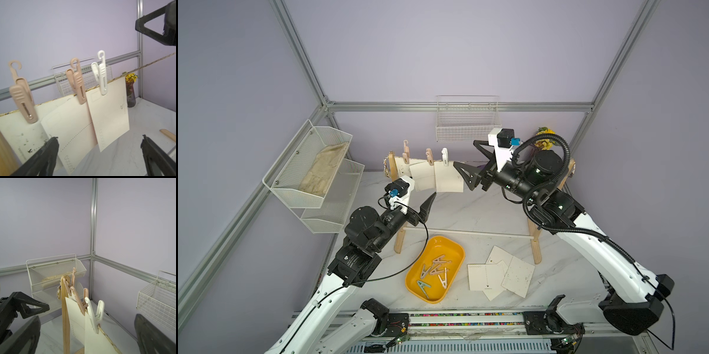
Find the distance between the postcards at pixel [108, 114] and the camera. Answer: About 20.7 cm.
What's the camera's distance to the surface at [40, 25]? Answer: I'd estimate 47.3 cm.
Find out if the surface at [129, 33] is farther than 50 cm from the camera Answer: Yep
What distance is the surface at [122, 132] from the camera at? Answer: Close to 24.4 cm.
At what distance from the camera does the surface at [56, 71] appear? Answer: It's 55.0 cm away.
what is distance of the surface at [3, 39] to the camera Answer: I'd estimate 43.9 cm.
